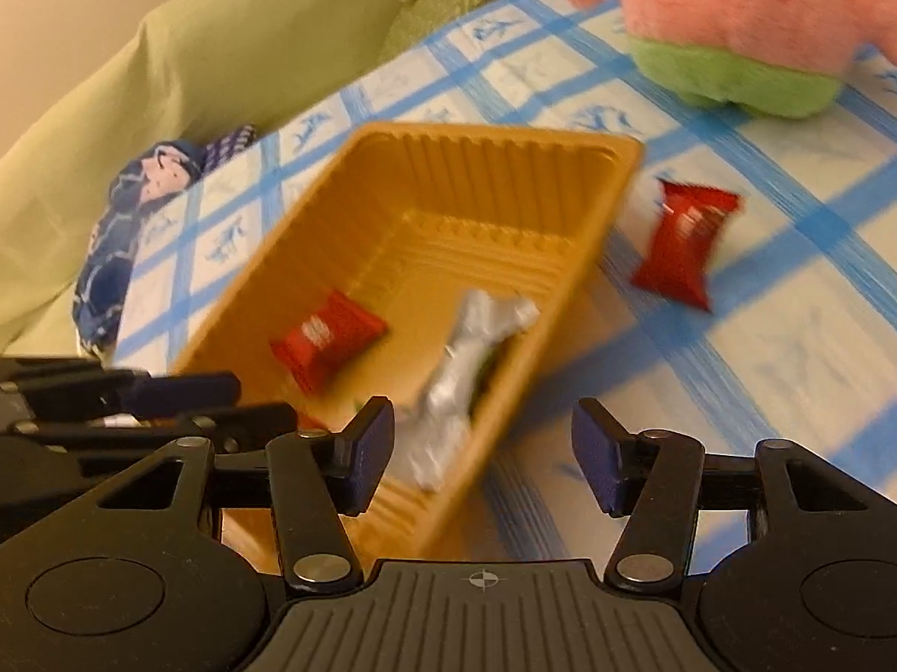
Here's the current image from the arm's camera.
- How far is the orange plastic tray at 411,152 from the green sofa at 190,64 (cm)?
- 110.8 centimetres
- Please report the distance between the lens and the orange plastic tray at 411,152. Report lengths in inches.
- 14.4 inches
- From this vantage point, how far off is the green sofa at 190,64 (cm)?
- 113.8 centimetres
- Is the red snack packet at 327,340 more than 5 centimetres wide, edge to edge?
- no
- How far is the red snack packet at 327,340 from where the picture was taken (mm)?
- 319 millimetres
